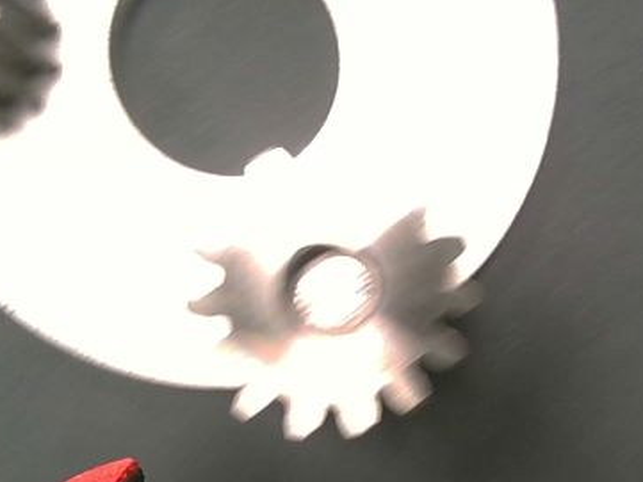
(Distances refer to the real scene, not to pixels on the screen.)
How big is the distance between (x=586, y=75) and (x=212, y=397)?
0.112 meters

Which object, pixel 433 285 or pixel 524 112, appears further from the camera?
pixel 524 112

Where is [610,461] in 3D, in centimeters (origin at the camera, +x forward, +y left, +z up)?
(15.0, -6.8, -5.2)

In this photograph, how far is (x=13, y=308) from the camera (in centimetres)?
15.6

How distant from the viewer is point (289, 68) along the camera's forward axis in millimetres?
156

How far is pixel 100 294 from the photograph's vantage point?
0.154 meters

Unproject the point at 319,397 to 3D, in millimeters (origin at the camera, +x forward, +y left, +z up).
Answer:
(117, 0, -27)

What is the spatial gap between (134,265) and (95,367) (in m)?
0.026

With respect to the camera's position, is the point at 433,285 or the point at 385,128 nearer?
the point at 433,285

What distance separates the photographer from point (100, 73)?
0.154m

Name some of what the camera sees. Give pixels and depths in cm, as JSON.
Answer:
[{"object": "round silver plate", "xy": [430, 80], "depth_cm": 14.7}, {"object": "larger gear", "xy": [337, 321], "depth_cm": 11.9}]

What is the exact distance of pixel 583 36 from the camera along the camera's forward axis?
15.1cm

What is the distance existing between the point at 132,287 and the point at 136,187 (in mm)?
21

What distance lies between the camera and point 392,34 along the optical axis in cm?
14.8

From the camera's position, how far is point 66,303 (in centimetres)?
15.5

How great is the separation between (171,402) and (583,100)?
0.379 ft

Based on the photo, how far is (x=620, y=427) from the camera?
150 mm
